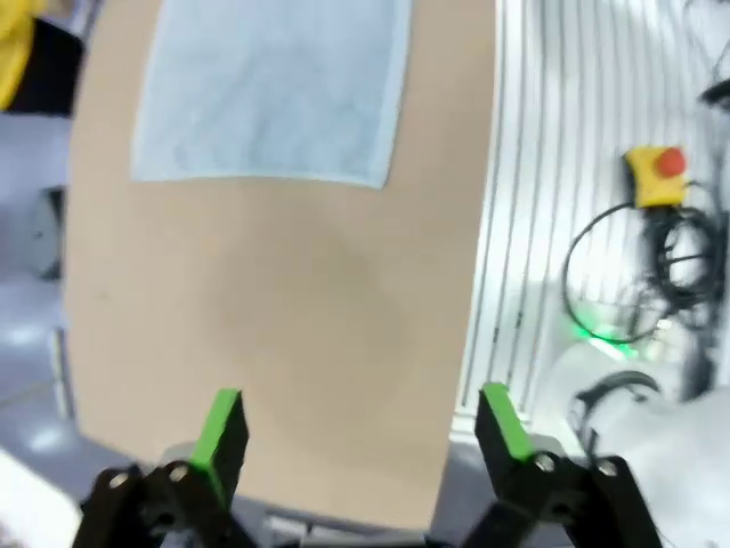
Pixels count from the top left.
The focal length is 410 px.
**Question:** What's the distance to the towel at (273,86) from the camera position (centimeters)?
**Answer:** 43.6

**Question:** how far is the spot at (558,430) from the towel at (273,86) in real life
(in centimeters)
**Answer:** 60.2

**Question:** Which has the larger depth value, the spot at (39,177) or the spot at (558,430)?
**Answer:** spot at (39,177)

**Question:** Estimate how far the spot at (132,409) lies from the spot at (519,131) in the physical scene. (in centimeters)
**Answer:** 69.0

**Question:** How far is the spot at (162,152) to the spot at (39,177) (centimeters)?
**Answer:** 175.1

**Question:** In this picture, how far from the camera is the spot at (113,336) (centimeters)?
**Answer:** 52.6

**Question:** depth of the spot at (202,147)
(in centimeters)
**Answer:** 46.2

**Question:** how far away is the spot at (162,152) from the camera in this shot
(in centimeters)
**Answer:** 47.3

